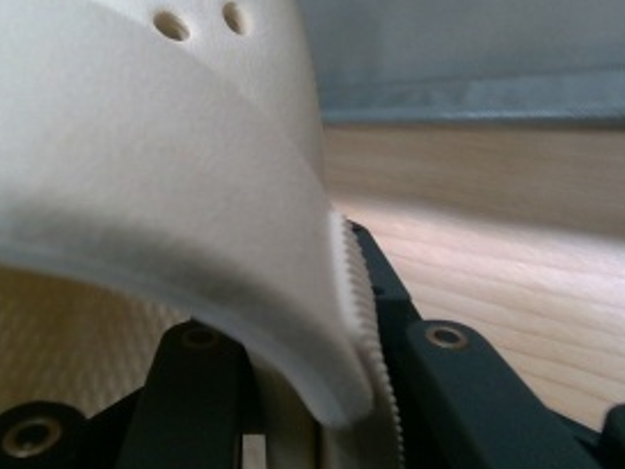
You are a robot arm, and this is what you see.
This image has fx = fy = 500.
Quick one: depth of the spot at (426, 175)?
28.8 centimeters
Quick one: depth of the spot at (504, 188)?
25.7 centimeters
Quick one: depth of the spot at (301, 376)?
6.3 centimeters
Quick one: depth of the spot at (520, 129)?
26.3 centimeters
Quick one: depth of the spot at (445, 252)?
26.4 centimeters
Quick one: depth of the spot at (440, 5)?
32.4 centimeters
